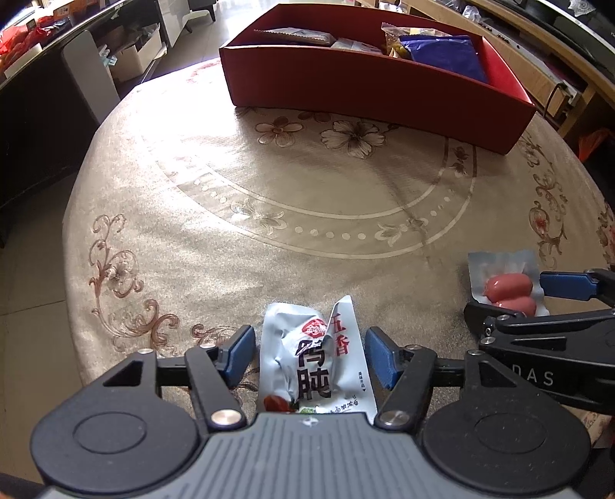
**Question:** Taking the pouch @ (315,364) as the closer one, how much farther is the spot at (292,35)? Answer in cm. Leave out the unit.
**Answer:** 6.9

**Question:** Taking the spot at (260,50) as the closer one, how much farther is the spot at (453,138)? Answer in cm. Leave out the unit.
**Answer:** 4.5

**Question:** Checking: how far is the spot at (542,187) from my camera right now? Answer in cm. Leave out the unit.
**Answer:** 20.8

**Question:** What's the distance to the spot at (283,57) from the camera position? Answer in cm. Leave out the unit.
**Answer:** 18.4

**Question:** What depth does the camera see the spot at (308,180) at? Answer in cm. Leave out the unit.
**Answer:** 20.3

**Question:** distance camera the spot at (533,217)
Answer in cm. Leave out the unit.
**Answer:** 19.5

